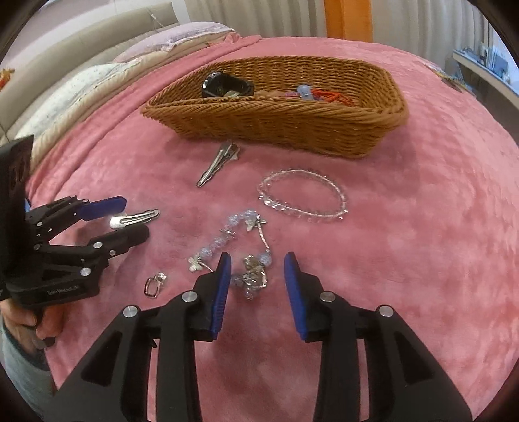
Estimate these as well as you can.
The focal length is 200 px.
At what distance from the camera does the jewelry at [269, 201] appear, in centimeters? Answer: 15.3
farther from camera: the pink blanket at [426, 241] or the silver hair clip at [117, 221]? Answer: silver hair clip
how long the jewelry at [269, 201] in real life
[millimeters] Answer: 70
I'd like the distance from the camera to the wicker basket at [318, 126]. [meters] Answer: 0.139
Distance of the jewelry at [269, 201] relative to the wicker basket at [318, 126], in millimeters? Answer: 70
